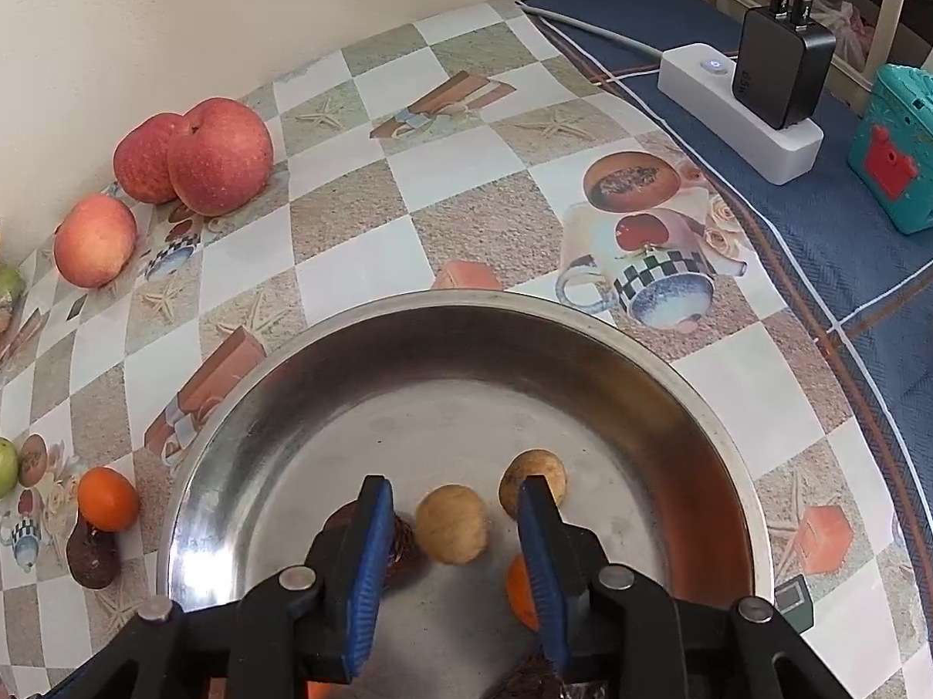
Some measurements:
[request] The round tan fruit at pixel [451, 518] — how wide is it in reality?
[reply] 2.5 cm.
[request] The round tan fruit at pixel [451, 518] and the steel bowl: which is further from the camera?
[reply] The steel bowl.
